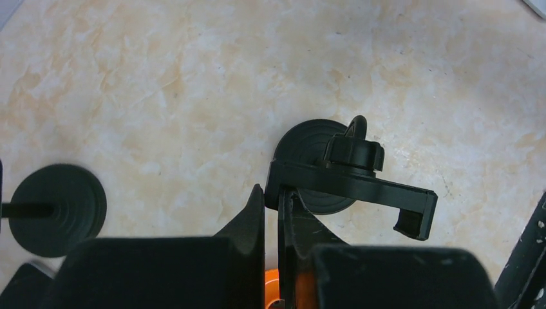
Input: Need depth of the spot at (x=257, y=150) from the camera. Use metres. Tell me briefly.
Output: In this image, the depth of the spot at (x=257, y=150) is roughly 0.341 metres.
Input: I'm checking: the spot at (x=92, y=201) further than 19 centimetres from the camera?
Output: Yes
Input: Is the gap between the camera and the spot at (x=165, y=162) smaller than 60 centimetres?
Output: Yes
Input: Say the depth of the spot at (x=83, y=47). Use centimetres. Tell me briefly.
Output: The spot at (x=83, y=47) is at a depth of 37.0 centimetres.
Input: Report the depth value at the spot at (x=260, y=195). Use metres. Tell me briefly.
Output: Relative to the camera, the spot at (x=260, y=195) sits at a depth of 0.126 metres.
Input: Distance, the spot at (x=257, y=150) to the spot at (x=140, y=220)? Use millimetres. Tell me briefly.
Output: Straight-line distance, the spot at (x=257, y=150) to the spot at (x=140, y=220): 167 millimetres.
